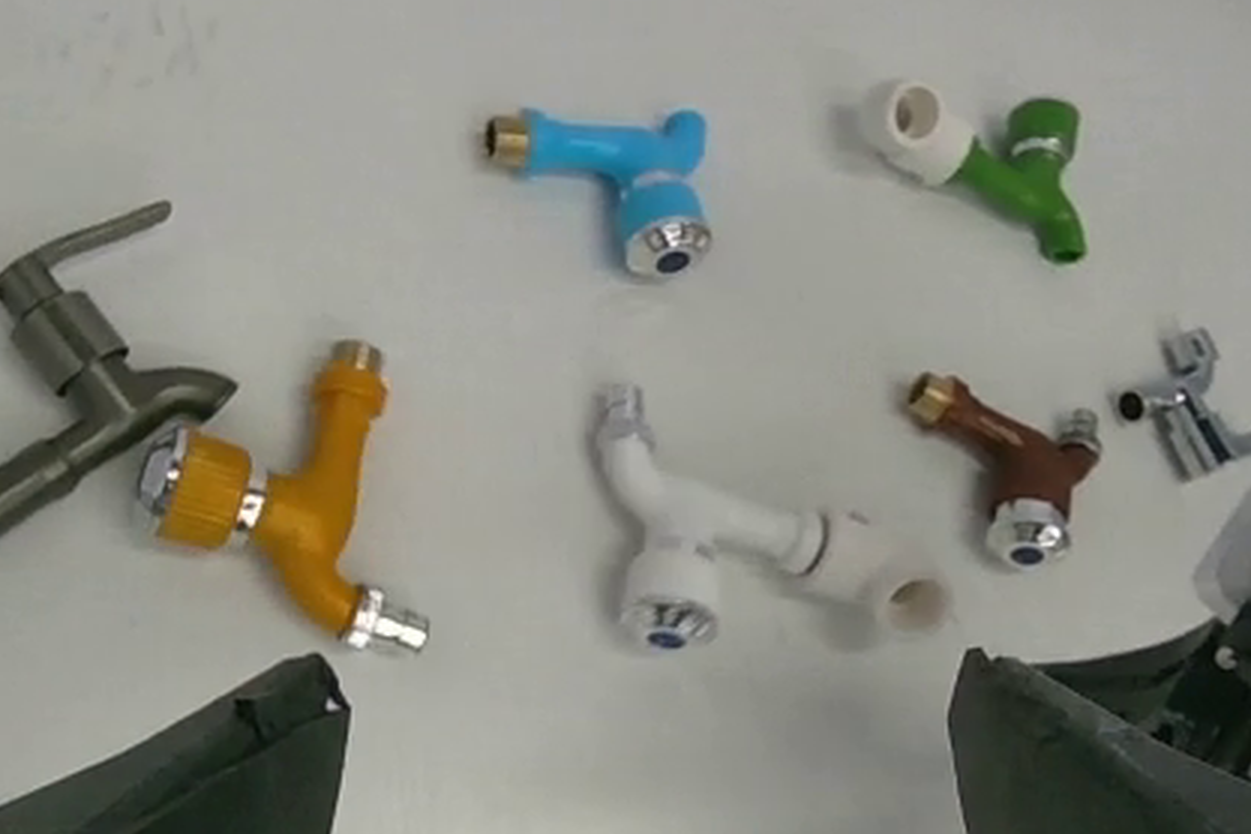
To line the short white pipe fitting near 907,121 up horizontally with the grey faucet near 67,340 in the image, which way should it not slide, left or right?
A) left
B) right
B
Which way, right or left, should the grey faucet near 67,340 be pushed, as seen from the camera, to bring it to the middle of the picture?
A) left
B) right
B
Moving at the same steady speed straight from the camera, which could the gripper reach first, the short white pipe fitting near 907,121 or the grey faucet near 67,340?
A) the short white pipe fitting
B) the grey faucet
B
